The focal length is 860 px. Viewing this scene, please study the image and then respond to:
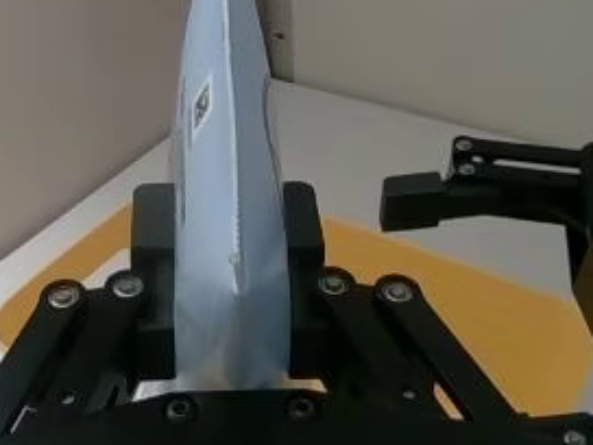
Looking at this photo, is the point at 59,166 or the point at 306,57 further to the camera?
the point at 306,57

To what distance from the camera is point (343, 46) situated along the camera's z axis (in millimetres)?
915

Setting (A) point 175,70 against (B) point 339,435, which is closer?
(B) point 339,435

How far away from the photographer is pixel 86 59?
2.333 feet

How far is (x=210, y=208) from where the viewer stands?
5.86 inches

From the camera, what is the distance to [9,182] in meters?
0.682

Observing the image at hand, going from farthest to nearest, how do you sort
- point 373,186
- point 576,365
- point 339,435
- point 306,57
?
point 306,57 → point 373,186 → point 576,365 → point 339,435

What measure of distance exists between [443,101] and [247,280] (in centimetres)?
76.9

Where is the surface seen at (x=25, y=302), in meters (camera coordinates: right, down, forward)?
(-0.160, 0.047, 0.501)

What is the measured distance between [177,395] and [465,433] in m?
0.041

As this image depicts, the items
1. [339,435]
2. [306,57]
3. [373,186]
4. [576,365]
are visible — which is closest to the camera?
[339,435]

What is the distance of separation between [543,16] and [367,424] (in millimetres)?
713

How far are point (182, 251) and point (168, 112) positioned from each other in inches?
28.60

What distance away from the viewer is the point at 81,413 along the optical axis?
140 millimetres

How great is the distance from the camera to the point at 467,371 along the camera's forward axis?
151 millimetres

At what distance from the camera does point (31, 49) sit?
0.644 metres

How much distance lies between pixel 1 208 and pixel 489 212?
0.512 m

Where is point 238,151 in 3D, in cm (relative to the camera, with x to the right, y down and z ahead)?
(-1.0, -1.2, 14.9)

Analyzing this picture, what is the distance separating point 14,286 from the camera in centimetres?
68.1

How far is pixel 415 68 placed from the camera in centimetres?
88.2

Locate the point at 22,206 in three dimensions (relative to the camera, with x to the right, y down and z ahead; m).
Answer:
(-0.231, -0.013, 0.709)

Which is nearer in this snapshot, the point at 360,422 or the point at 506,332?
the point at 360,422

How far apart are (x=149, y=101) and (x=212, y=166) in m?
0.692
